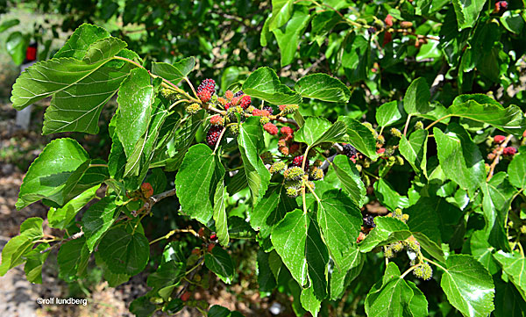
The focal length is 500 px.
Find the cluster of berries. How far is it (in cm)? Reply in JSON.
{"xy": [298, 175], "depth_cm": 55.3}
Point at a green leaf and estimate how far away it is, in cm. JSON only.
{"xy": [55, 81], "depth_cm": 48.3}
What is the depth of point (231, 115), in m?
0.560
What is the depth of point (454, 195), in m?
0.762
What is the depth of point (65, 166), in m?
0.605
